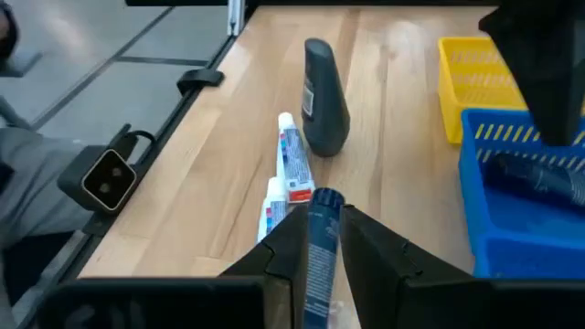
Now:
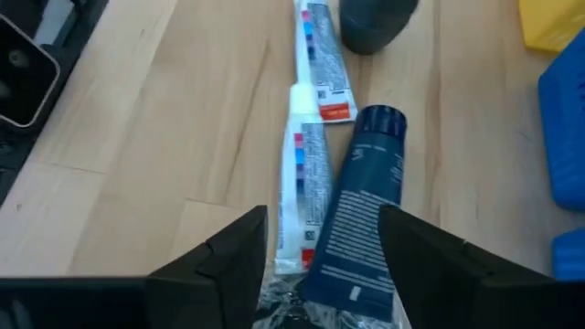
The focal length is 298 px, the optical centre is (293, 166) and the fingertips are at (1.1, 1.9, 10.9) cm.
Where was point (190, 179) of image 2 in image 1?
[201, 242]
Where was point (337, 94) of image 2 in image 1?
[303, 183]
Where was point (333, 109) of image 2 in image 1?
[300, 193]
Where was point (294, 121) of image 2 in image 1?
[268, 200]
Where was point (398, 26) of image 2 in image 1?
[340, 138]
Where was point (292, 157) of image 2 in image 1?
[264, 224]
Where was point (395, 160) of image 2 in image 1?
[329, 222]
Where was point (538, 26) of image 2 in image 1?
[450, 129]
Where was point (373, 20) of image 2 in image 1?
[323, 136]
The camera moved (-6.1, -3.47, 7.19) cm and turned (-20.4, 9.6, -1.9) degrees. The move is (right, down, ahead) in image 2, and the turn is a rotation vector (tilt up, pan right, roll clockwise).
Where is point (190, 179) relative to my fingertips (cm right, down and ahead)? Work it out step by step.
Match in image 1: (201, 242)
Lens distortion: small
Corrected for the turn = (201, 242) rotated by (20.4, -9.6, 1.9) degrees = (145, 131)
Disparity in y = 131 - 179 = -48 px
Pixels from centre = 131 - 166 = -35 px
Depth = (focal length * move down - pixels from centre * move ahead) / disparity = (298 * (-3.47) - (-35) * 7.19) / (-48) = (-1034.06 - (-251.65)) / (-48) = -782.41 / (-48) = 16.3 cm
Right of the camera = (x - centre x) * depth / focal length = (190 - 293) * 16.3 / 298 = -5.6 cm
Down from the camera = (y - centre y) * depth / focal length = (179 - 166) * 16.3 / 298 = 0.7 cm
From the fingertips = (right, down, depth) - fingertips = (-5.6, 0.7, 16.3) - (1.1, 1.9, 10.9) = (-6.7, -1.2, 5.4) cm
Would the fingertips close on that exact spot? no
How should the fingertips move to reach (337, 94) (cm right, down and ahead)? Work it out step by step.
Match in image 1: (303, 183)
Lens distortion: small
Corrected for the turn = (303, 183) rotated by (20.4, -9.6, 1.9) degrees = (253, 73)
Disparity in x = 253 - 337 = -84 px
Pixels from centre = 253 - 293 = -40 px
Depth = (focal length * move right - pixels from centre * move ahead) / disparity = (298 * (-6.1) - (-40) * 7.19) / (-84) = (-1817.8 - (-287.6)) / (-84) = -1530.2 / (-84) = 18.2 cm
Right of the camera = (x - centre x) * depth / focal length = (337 - 293) * 18.2 / 298 = 2.7 cm
Down from the camera = (y - centre y) * depth / focal length = (94 - 166) * 18.2 / 298 = -4.4 cm
From the fingertips = (right, down, depth) - fingertips = (2.7, -4.4, 18.2) - (1.1, 1.9, 10.9) = (1.6, -6.3, 7.3) cm
Would the fingertips close on that exact spot? no
